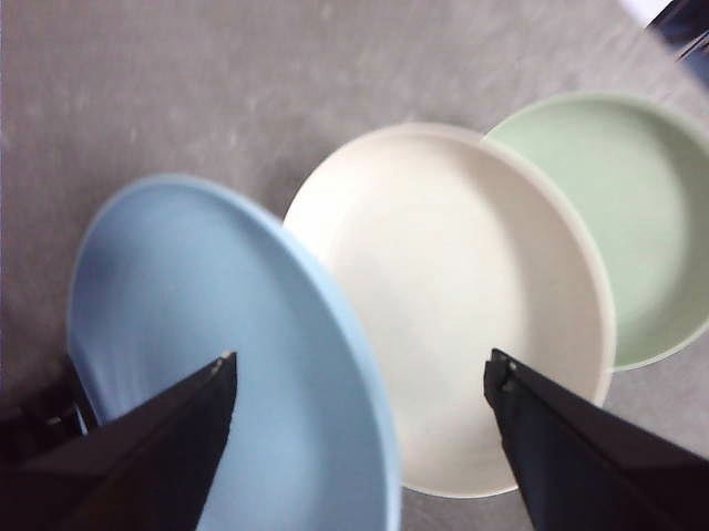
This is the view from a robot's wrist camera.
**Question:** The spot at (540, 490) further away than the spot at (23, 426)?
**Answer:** no

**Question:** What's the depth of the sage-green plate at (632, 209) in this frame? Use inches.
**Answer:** 14.2

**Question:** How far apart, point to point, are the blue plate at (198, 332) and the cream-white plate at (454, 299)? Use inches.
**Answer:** 5.5

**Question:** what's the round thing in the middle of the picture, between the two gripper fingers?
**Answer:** It's a cream-white plate or shallow bowl.

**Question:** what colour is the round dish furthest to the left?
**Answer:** light blue

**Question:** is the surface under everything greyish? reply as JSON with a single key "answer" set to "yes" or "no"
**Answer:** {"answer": "yes"}

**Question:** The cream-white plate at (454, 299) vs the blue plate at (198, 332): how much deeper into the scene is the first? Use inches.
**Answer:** 2.2

